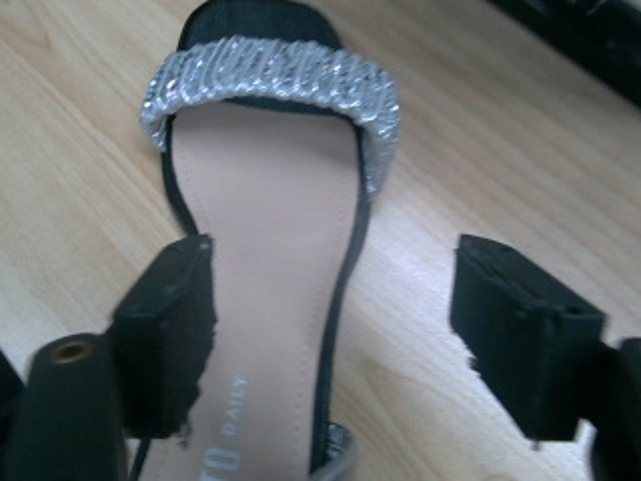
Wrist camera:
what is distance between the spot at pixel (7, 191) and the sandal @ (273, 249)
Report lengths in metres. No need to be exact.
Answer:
It's about 0.12 m.
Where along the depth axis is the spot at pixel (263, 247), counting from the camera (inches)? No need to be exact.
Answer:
Its depth is about 7 in.
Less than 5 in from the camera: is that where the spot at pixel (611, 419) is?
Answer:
Yes.
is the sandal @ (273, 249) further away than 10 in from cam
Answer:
No.
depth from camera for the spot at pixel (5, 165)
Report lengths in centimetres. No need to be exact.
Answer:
19 cm, roughly.
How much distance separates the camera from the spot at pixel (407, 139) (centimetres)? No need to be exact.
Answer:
Maybe 19 cm.
